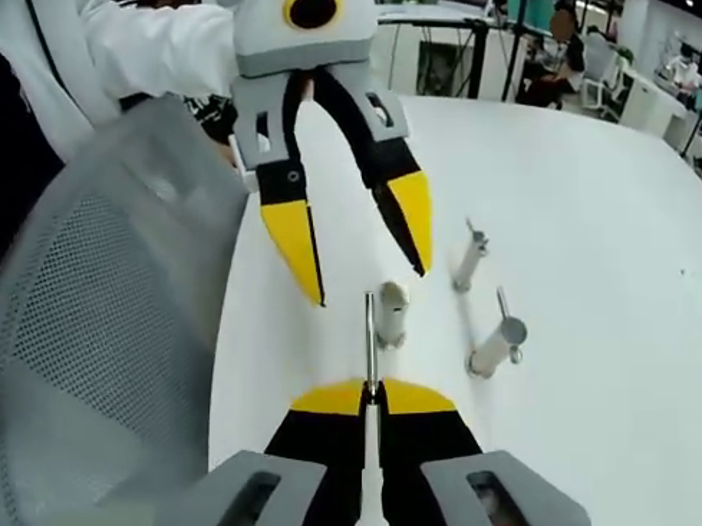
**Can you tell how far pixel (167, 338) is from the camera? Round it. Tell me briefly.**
Approximately 0.22 metres.

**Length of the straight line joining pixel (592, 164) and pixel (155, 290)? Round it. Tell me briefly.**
Best guess: 0.65 metres.

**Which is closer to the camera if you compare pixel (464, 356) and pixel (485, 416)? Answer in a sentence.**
It's pixel (485, 416).

